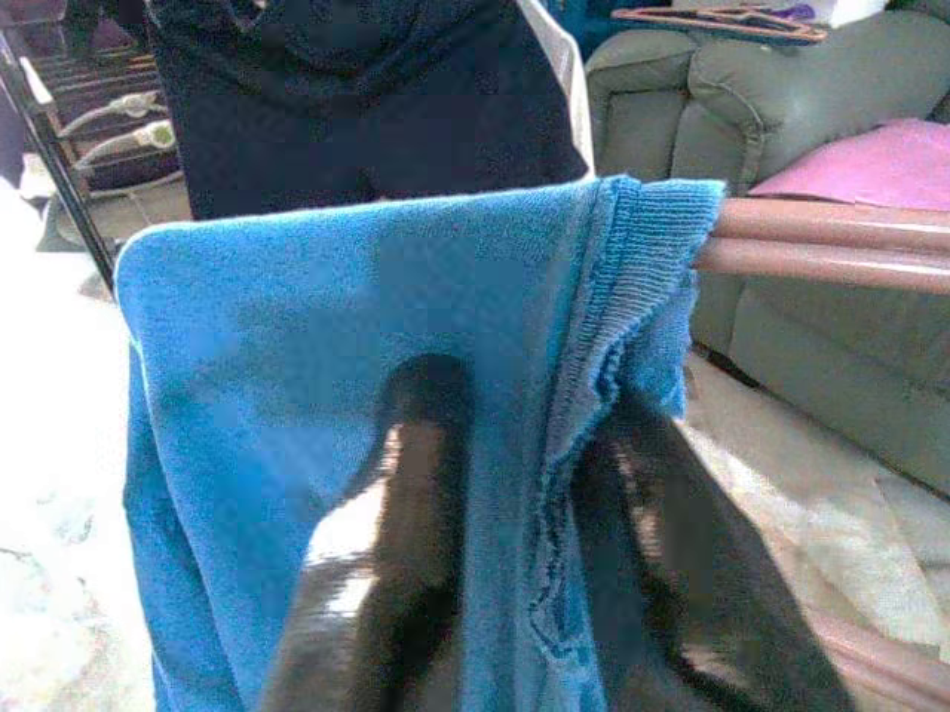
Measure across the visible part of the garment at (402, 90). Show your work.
Physical size ≈ 41.5 cm
Edge pixels: (171, 110), (554, 77)
Size in pixels = sqrt((554 - 171)^2 + (110 - 77)^2) = 384 px
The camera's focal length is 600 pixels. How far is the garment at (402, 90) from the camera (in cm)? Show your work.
Distance = focal length * physical size / size in pixels = 600 * 41.5 / 384 = 64.8 cm
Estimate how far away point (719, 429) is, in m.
1.059
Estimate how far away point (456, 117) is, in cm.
61.0
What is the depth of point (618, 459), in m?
0.070
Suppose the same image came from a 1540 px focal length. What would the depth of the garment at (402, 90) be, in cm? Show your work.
Distance = focal length * physical size / size in pixels = 1540 * 41.5 / 384 = 166.4 cm
